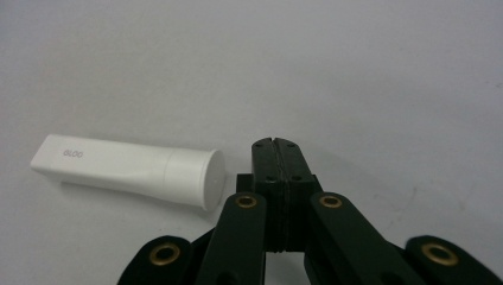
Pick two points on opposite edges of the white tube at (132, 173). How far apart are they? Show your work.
Real size ≈ 9.4 cm
Edge pixels: (31, 163), (224, 182)
Size in pixels = sqrt((224 - 31)^2 + (182 - 163)^2) = 194 px
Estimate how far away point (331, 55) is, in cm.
15.7
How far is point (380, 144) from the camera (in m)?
0.125
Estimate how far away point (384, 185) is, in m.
0.115
